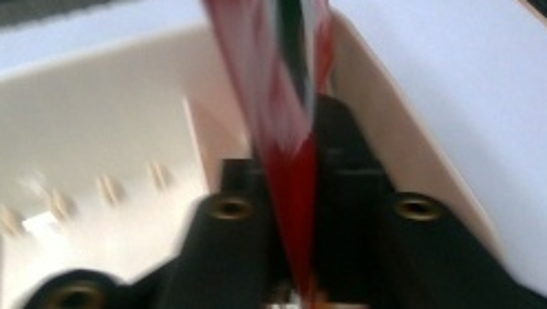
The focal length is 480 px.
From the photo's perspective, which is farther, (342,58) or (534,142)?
(534,142)

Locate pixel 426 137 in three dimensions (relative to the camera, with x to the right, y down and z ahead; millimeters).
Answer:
(48, -6, 154)

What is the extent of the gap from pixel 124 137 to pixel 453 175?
0.466 feet

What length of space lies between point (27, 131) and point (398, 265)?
178 millimetres

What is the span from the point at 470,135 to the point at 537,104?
4.7cm

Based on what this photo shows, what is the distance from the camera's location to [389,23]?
31.7 cm

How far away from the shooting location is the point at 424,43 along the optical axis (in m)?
0.306

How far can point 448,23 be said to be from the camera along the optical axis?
316 mm

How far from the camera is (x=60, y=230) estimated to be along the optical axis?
0.235 m

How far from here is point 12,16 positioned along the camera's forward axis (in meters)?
1.311

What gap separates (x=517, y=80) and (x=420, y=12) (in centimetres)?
7.8

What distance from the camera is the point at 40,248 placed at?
0.757ft

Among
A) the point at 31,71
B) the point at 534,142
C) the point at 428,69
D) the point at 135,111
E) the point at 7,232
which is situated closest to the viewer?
the point at 31,71

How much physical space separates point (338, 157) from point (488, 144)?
207 mm

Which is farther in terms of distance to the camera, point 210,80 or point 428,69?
point 428,69

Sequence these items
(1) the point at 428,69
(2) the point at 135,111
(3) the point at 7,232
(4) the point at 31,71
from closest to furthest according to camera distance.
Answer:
1. (4) the point at 31,71
2. (2) the point at 135,111
3. (3) the point at 7,232
4. (1) the point at 428,69

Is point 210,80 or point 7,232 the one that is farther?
point 7,232

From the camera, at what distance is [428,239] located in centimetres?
6.7

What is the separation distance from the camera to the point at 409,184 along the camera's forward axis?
0.554 feet

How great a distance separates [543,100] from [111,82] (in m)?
0.235

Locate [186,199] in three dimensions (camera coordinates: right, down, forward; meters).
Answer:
(-0.044, 0.022, 0.243)

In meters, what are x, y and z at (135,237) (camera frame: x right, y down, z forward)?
(-0.067, 0.040, 0.233)

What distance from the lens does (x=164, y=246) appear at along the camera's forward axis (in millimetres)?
230
